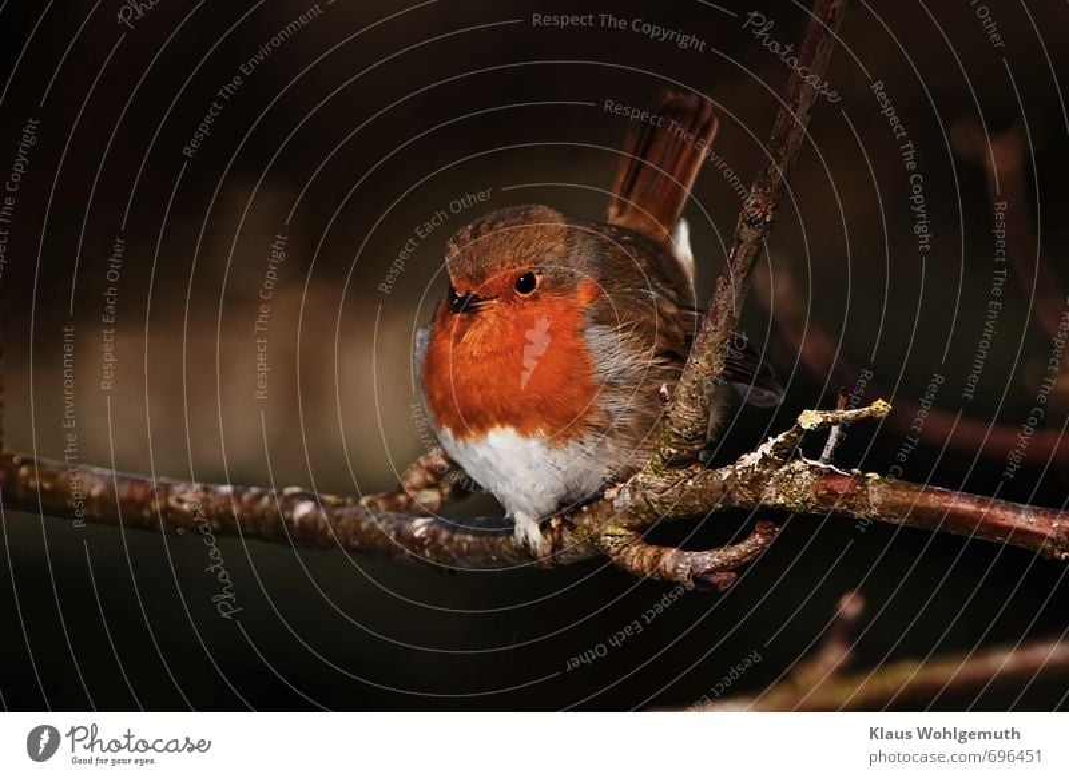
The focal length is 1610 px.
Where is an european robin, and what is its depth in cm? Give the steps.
Pixel: (576, 329)
Edge pixels: (488, 489), (696, 96)
Apparent size = √((696 − 488)² + (489 − 96)²) = 445 px
Actual size ≈ 12.3 cm
Depth = focal length × actual size / apparent size = 1610 × 12.3 / 445 = 44.5 cm
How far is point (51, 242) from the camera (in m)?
0.45
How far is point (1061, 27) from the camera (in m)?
0.45
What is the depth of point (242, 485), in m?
0.46
